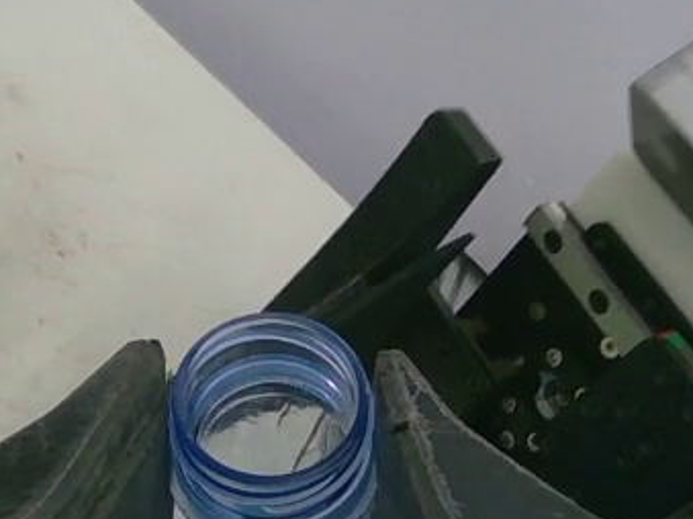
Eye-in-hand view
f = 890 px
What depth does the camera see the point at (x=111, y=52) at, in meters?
0.685 meters
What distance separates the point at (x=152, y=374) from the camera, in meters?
0.124 meters
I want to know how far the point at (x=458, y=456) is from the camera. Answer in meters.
0.095 meters
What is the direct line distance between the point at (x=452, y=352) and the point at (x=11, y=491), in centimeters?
18.0 centimeters
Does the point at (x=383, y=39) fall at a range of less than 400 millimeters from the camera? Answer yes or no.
no
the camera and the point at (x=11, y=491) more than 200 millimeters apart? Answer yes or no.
no
